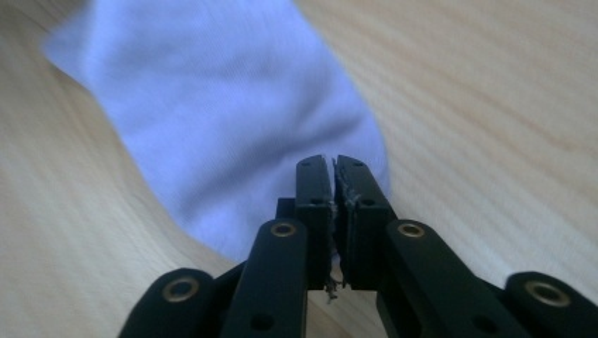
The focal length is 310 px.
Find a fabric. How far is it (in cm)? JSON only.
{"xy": [215, 79], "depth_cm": 12.5}
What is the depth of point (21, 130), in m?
0.14
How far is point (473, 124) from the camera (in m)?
0.13
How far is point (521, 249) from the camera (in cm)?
11.3
